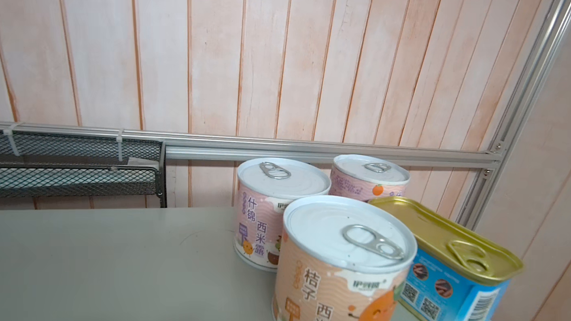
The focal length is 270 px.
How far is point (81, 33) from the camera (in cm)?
33.3
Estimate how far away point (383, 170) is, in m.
0.272
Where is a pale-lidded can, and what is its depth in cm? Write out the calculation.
Location: (348, 245)
Endpoints: (279, 260), (395, 301)
Size in pixels = √((395 − 279)² + (301 − 260)²) = 123 px
Physical size ≈ 6.3 cm
Depth = focal length × physical size / size in pixels = 270 × 6.3 / 123 = 13.8 cm
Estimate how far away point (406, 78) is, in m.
0.524
